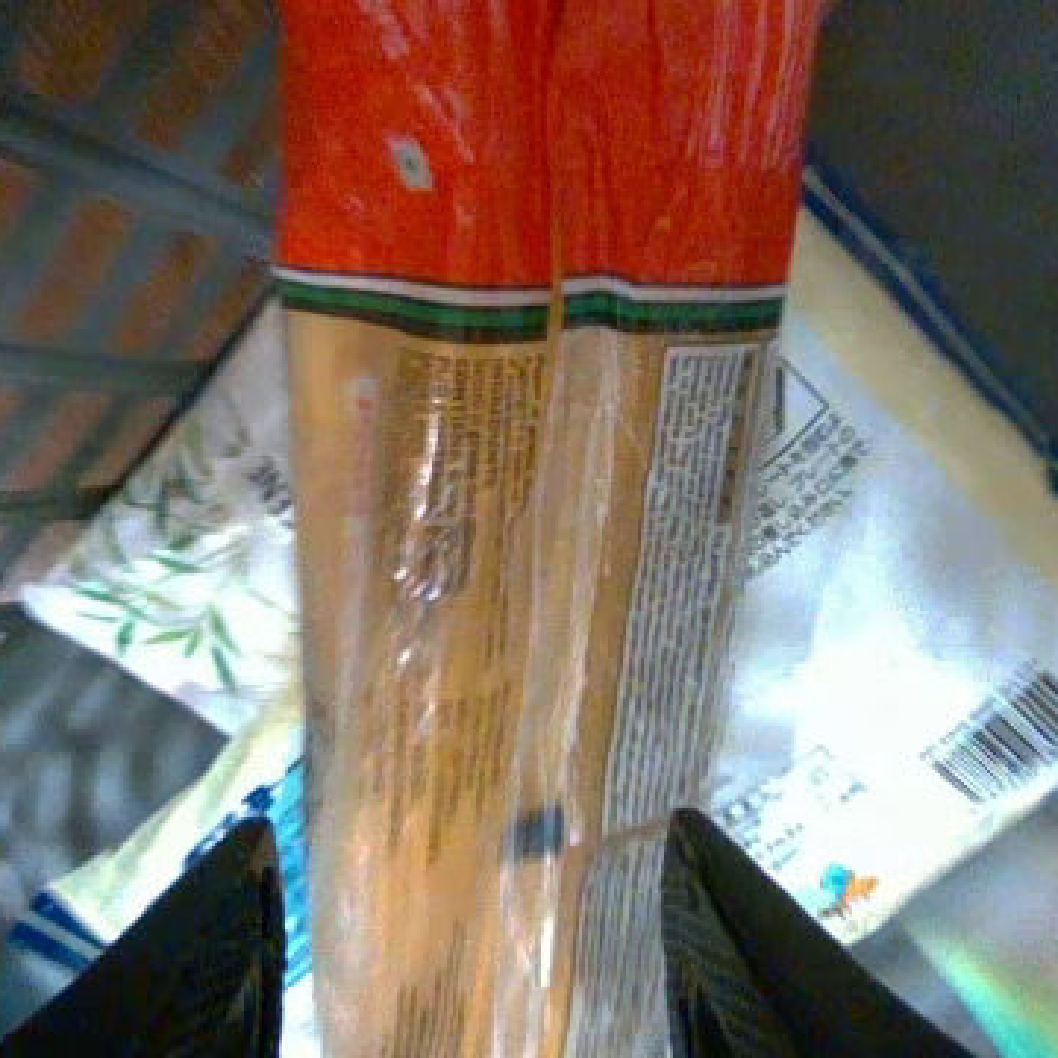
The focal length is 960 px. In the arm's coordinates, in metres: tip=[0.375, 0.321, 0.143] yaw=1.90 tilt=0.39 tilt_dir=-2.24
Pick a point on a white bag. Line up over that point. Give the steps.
White bag: pixel (1006, 677)
Where the gripper would land: (587, 623)
Gap right in the picture ≈ 0.078 m
Gap up in the picture ≈ -0.001 m
Picture right, in the arm's axes = (cos(yaw), sin(yaw)) = (cos(1.90), sin(1.90)) = (-0.323, 0.946)
Picture up, in the arm's axes = (-sin(yaw), cos(yaw)) = (-0.946, -0.323)
Move = gap right × picture right + gap up × picture up = 0.078 × (-0.323, 0.946) + (-0.001) × (-0.946, -0.323) = (-0.024, 0.074) m
Goal = tip + move = (0.375, 0.321) + (-0.024, 0.074) = (0.351, 0.395) m
Distance to move = √((-0.024)² + 0.074²) = 0.078 m
Already lined up (within 0.02 m)? 0.078 ≥ 0.02, so no
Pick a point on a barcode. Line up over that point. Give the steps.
Barcode: pixel (1003, 739)
Where the gripper would land: (587, 623)
Gap right in the picture ≈ 0.078 m
Gap up in the picture ≈ -0.013 m
Picture right, in the arm's axes = (cos(yaw), sin(yaw)) = (cos(1.90), sin(1.90)) = (-0.323, 0.946)
Picture up, in the arm's axes = (-sin(yaw), cos(yaw)) = (-0.946, -0.323)
Move = gap right × picture right + gap up × picture up = 0.078 × (-0.323, 0.946) + (-0.013) × (-0.946, -0.323) = (-0.013, 0.078) m
Goal = tip + move = (0.375, 0.321) + (-0.013, 0.078) = (0.362, 0.399) m
Distance to move = √((-0.013)² + 0.078²) = 0.079 m
Already lined up (within 0.02 m)? 0.079 ≥ 0.02, so no
